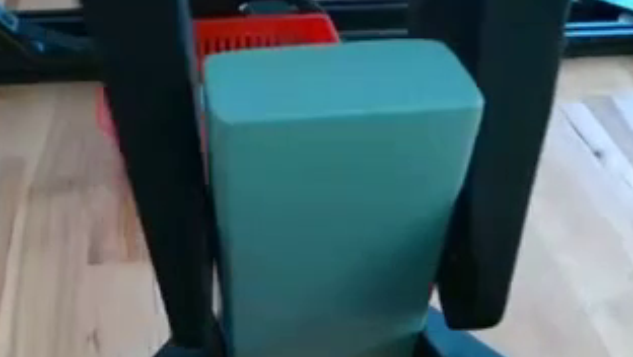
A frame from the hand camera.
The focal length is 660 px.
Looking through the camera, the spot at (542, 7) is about 3.3 inches away.
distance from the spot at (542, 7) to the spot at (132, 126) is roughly 2.0 inches
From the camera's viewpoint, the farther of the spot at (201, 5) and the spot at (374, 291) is the spot at (201, 5).
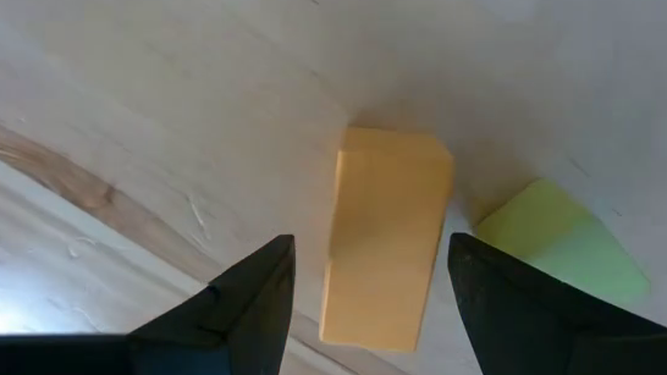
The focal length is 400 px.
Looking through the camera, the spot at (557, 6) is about 4.5 inches away.
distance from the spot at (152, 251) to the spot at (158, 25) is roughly 3.1 inches
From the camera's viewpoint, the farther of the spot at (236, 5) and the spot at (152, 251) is the spot at (152, 251).
